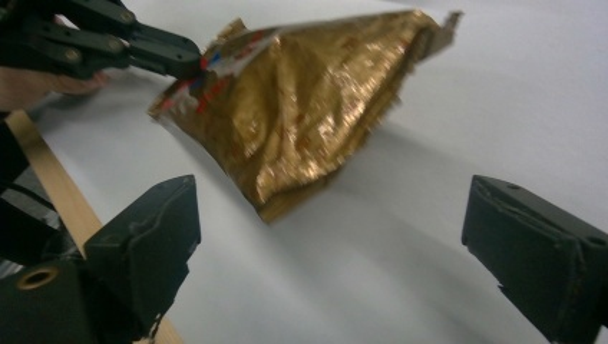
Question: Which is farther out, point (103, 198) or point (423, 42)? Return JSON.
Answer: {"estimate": "point (103, 198)"}

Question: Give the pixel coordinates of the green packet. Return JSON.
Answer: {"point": null}

